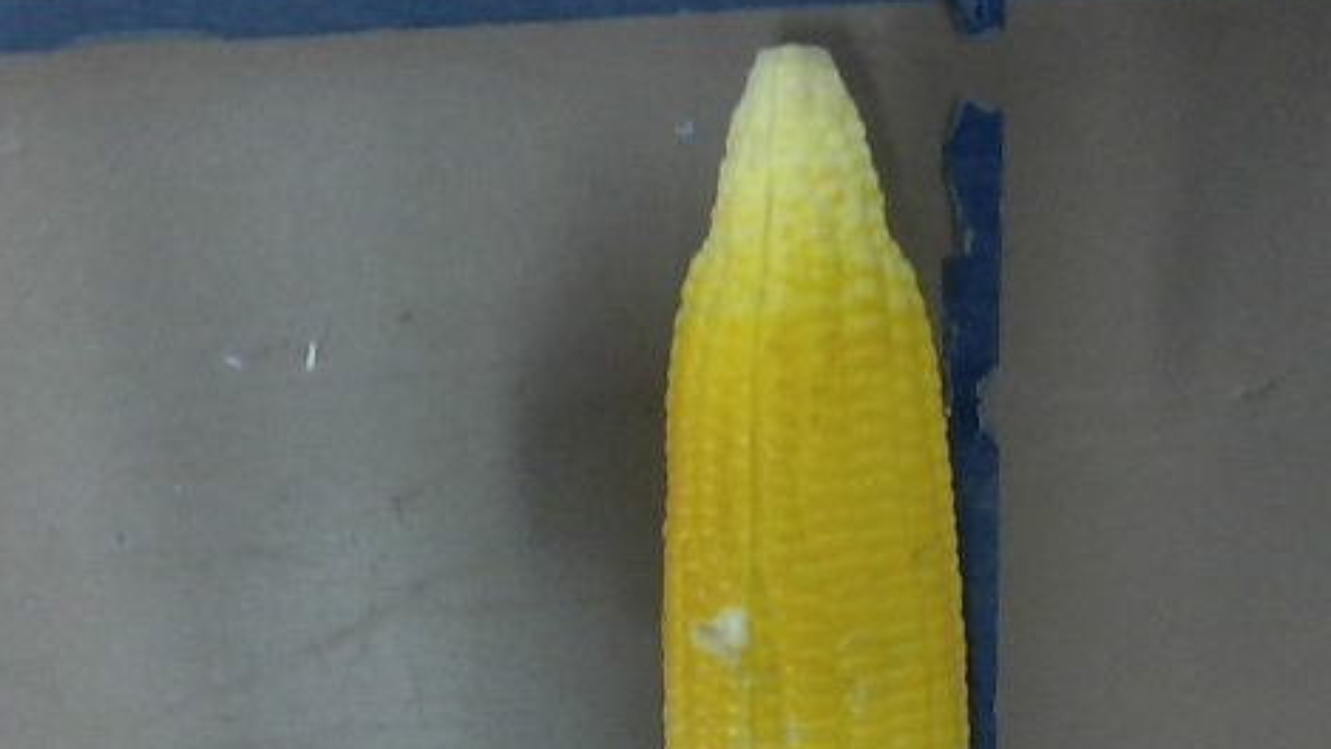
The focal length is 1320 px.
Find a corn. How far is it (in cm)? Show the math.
Location: (813, 577)
Edge pixels: (666, 601), (958, 590)
Apparent size = sqrt((958 - 666)**2 + (601 - 590)**2) = 292 px
Physical size ~ 4.5 cm
Distance from the camera = focal length * physical size / apparent size = 1320 * 4.5 / 292 = 20.3 cm
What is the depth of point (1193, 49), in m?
0.214
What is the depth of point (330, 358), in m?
0.222
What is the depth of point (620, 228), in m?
0.218
